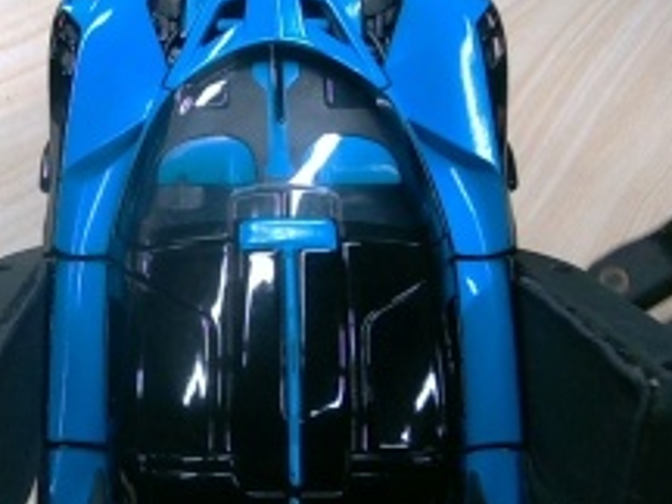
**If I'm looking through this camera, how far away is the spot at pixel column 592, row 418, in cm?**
7.5 cm

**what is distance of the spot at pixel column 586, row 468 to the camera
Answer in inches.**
3.0 in

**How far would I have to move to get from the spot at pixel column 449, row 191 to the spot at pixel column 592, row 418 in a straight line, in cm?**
3.0 cm

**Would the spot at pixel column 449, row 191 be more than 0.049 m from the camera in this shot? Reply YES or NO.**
YES

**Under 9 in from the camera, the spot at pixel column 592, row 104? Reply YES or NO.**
NO

